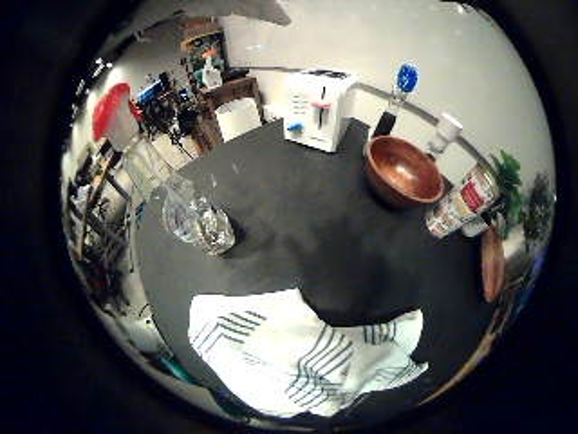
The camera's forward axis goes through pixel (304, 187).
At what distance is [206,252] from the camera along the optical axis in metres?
0.158

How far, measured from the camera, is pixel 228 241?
0.184 meters

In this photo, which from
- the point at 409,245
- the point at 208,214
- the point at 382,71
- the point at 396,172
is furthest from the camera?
the point at 382,71

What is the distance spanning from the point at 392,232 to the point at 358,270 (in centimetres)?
10.8

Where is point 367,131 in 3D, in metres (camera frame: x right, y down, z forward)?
(0.228, -0.198, 0.471)

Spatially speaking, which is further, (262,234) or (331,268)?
(262,234)

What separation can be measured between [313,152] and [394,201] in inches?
9.43

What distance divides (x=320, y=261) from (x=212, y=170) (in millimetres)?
338

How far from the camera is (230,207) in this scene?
10.00 inches

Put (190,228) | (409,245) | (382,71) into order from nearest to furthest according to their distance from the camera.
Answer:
(190,228)
(409,245)
(382,71)

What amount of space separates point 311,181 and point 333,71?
364mm

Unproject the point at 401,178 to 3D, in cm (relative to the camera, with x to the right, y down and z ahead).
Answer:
(23.7, -1.3, 29.8)

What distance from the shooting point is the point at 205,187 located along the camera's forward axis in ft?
0.917

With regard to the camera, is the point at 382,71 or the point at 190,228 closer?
the point at 190,228

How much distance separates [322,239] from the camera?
0.227 m

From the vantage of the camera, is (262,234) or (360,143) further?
(360,143)

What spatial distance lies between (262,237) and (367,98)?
598 mm

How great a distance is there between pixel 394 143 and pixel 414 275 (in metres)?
0.294

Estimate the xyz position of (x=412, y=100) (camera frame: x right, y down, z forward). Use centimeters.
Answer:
(36.0, -28.3, 33.8)

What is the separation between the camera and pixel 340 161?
0.353 metres

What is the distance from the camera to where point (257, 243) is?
21.5cm

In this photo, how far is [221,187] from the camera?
0.283m

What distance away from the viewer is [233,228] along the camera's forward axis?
0.744 ft
